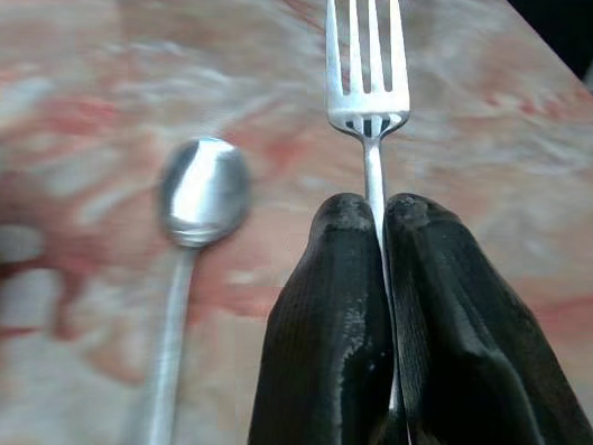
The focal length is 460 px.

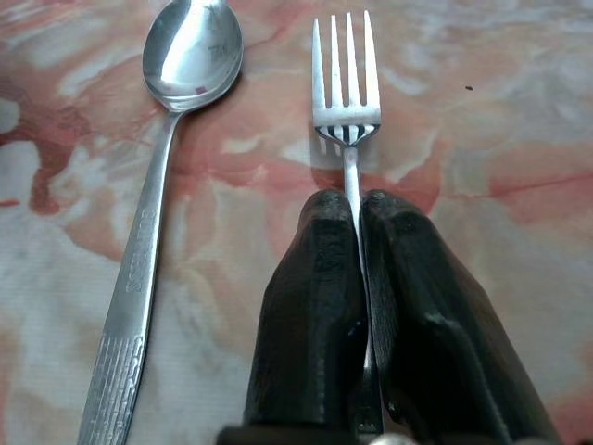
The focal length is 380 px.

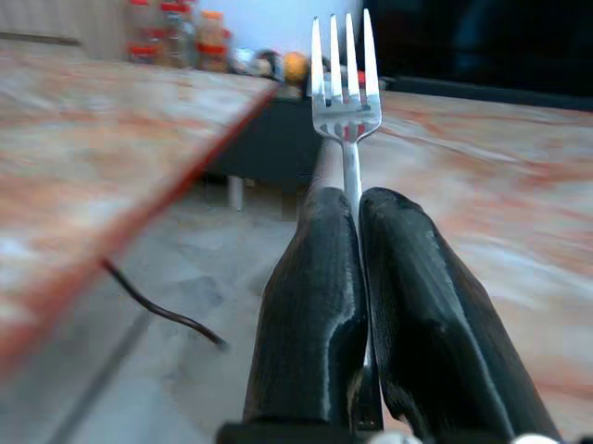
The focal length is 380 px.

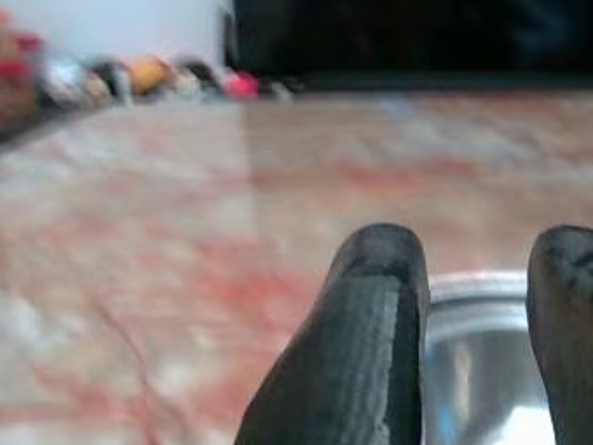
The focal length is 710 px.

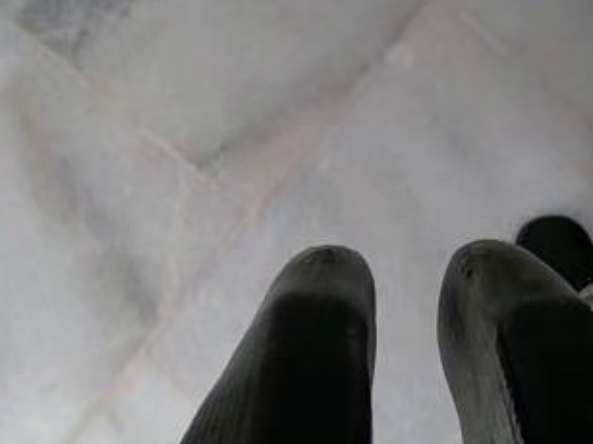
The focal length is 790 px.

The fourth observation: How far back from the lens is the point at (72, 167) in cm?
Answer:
Roughly 68.9 centimetres from the viewpoint.
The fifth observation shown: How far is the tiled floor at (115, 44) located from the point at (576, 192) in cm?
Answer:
It's about 42.6 centimetres.
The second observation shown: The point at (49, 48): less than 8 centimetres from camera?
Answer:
No.
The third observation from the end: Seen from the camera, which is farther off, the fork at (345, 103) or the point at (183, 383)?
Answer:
The point at (183, 383).
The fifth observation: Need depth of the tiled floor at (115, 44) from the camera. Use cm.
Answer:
I'd estimate 72.2 centimetres.
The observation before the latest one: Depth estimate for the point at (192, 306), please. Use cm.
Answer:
Somewhere near 38.8 centimetres.
